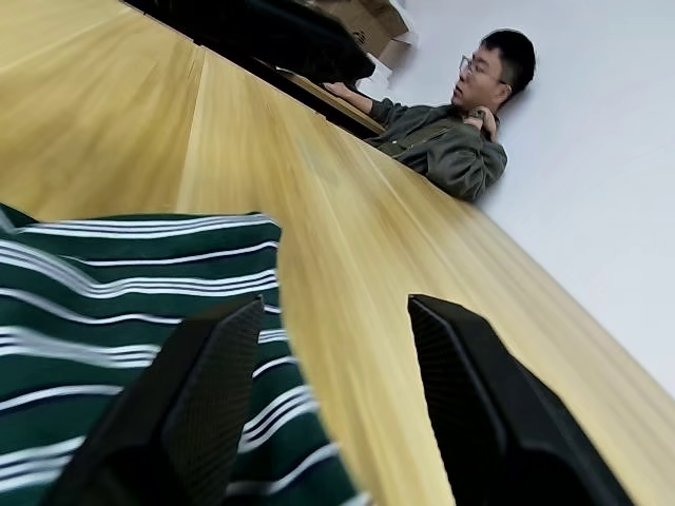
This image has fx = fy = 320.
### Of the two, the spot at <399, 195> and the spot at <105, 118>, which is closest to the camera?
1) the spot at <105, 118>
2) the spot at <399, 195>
1

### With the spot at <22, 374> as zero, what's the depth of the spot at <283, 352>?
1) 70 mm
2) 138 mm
1

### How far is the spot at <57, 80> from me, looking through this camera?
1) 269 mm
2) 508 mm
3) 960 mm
1

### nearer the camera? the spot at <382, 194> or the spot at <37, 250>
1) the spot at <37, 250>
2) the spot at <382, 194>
1

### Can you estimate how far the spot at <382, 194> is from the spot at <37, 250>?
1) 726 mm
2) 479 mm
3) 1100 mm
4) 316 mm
2

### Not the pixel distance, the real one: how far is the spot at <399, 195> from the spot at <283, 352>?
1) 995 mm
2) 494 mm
2

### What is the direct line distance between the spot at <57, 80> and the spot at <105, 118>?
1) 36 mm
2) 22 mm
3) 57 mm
3

